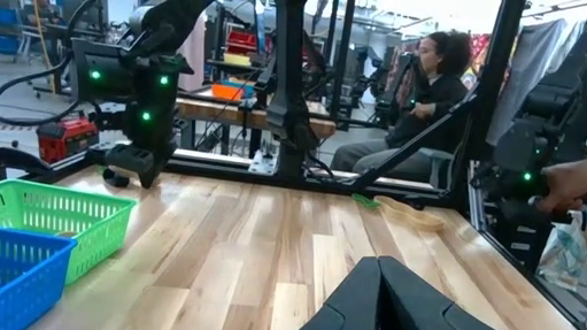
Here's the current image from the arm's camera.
the blue basket at pixel 21,258 side-to-side offset from the jaws (centimetres) ... 30.4 left
the blue basket at pixel 21,258 approach depth from the fingertips (centimetres) ... 19.9
